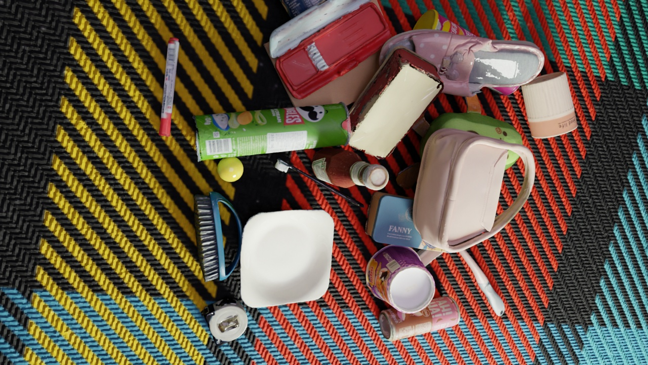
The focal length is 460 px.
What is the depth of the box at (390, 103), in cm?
74.0
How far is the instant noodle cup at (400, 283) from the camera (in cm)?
82.1
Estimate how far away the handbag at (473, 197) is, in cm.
78.3
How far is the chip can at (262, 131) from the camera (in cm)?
71.9
